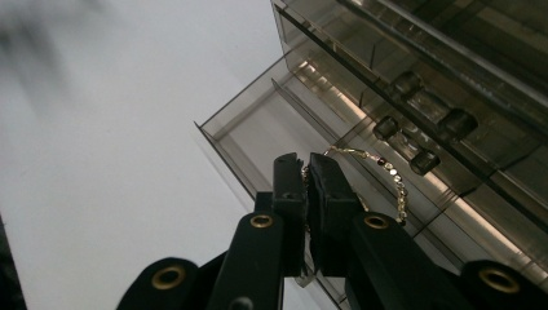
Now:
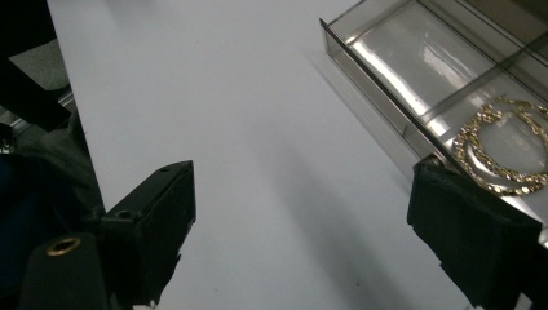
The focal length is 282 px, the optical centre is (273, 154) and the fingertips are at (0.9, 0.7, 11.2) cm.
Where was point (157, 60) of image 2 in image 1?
[71, 149]
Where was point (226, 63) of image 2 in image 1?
[132, 152]
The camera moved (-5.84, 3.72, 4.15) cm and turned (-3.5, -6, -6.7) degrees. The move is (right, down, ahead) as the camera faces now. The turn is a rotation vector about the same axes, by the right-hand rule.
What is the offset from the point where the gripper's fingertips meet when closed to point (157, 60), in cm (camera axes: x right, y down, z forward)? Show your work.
In image 1: (71, 149)
Lens distortion: small
Without the rotation = (71, 149) rotated by (3.5, 6, 6.7) degrees = (115, 112)
Shift in y = 112 - 60 = 52 px
Pixels from centre = 112 - 154 = -42 px
Depth = (focal length * move down - pixels from centre * move ahead) / shift = (282 * 3.72 - (-42) * 4.15) / 52 = (1049.04 - (-174.3)) / 52 = 1223.34 / 52 = 23.5 cm
Right of the camera: about -9.8 cm
Down from the camera: about -8.0 cm
Offset = (right, down, depth) - fingertips = (-9.8, -8.0, 23.5) - (0.9, 0.7, 11.2) = (-10.7, -8.7, 12.3) cm
Is that point where the fingertips would close? no
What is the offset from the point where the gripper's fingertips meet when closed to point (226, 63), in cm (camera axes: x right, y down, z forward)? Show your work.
In image 1: (132, 152)
Lens distortion: small
Without the rotation = (132, 152) rotated by (3.5, 6, 6.7) degrees = (169, 121)
Shift in y = 121 - 63 = 58 px
Pixels from centre = 121 - 154 = -33 px
Depth = (focal length * move down - pixels from centre * move ahead) / shift = (282 * 3.72 - (-33) * 4.15) / 58 = (1049.04 - (-136.95)) / 58 = 1185.99 / 58 = 20.4 cm
Right of the camera = (x - centre x) * depth / focal length = (226 - 273) * 20.4 / 282 = -3.4 cm
Down from the camera = (y - centre y) * depth / focal length = (63 - 154) * 20.4 / 282 = -6.6 cm
Offset = (right, down, depth) - fingertips = (-3.4, -6.6, 20.4) - (0.9, 0.7, 11.2) = (-4.3, -7.3, 9.2) cm
Is that point where the fingertips would close? no
